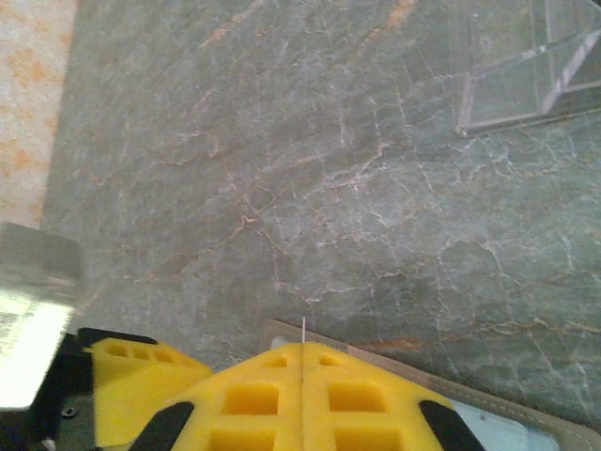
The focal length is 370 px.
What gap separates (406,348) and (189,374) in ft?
0.35

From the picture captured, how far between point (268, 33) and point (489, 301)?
22.3cm

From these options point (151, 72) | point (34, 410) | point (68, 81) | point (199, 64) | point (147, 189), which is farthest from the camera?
point (68, 81)

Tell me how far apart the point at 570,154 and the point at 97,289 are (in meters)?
0.41

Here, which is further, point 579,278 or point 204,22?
point 204,22

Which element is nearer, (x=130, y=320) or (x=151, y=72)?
(x=130, y=320)

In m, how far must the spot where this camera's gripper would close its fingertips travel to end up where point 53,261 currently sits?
0.07

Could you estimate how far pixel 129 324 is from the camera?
1.081ft

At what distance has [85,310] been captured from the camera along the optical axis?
39.2 cm

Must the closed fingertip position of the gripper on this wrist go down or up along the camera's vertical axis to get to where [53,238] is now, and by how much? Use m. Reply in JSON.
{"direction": "up", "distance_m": 0.030}

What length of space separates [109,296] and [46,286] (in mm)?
301

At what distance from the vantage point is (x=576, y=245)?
13.2 centimetres

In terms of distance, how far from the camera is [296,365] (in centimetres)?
7.8

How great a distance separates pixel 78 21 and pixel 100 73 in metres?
0.16

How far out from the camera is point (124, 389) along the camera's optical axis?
0.15m

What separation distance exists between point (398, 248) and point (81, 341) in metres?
0.15

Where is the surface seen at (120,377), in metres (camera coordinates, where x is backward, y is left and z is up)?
(-0.158, 0.080, -0.067)

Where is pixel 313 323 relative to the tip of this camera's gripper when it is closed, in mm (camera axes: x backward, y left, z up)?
(-108, -5, -20)

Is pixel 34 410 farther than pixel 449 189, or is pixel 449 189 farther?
pixel 449 189

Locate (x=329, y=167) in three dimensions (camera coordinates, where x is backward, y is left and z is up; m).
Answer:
(-0.209, -0.014, 0.031)

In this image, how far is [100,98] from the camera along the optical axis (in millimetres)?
442

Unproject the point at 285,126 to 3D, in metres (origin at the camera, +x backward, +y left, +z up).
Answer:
(-0.234, 0.012, 0.061)

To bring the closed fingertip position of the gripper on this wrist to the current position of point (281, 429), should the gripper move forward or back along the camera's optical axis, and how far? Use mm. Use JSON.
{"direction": "back", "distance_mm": 37}

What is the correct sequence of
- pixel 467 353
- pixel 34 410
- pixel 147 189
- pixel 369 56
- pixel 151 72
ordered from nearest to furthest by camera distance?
pixel 34 410 < pixel 467 353 < pixel 369 56 < pixel 147 189 < pixel 151 72

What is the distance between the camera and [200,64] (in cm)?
30.9

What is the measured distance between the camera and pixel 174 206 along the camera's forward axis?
1.003 ft

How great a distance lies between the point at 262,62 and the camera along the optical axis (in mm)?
258
